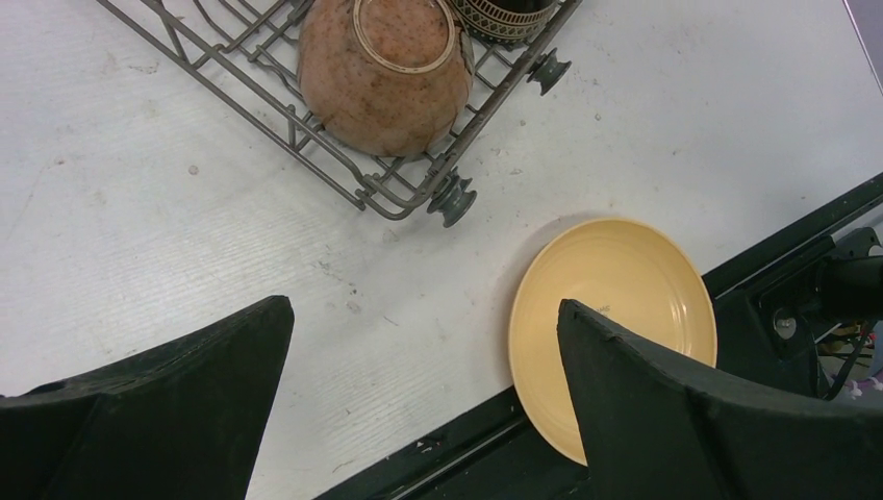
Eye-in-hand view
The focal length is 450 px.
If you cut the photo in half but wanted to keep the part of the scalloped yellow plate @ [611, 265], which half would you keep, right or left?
Right
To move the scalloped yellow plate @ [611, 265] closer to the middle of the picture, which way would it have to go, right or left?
Left
